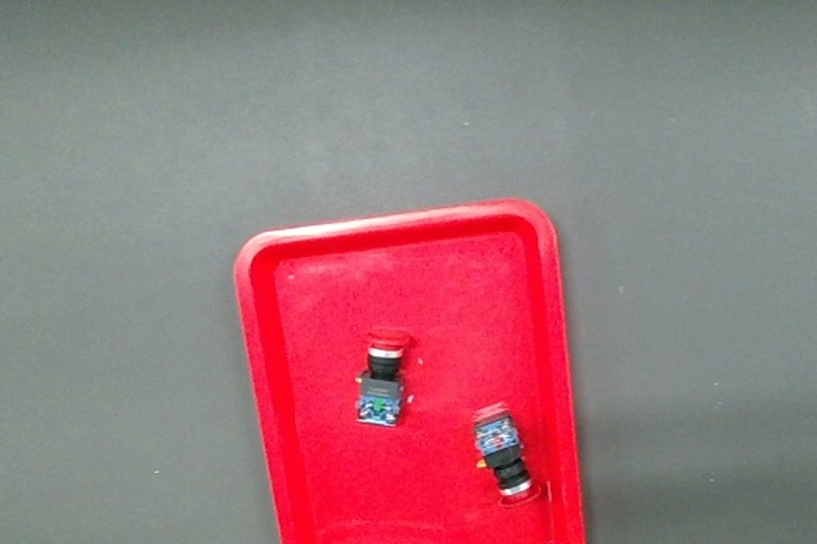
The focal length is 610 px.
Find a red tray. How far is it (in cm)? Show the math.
Position in the image: (391, 514)
Edges: (262, 426), (570, 387)
Size in pixels = √((570 − 262)² + (426 − 387)²) = 310 px
Physical size ≈ 26.4 cm
Depth = focal length × physical size / size in pixels = 610 × 26.4 / 310 = 51.9 cm
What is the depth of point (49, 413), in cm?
55.9
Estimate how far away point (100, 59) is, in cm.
50.5
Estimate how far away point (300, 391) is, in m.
0.543
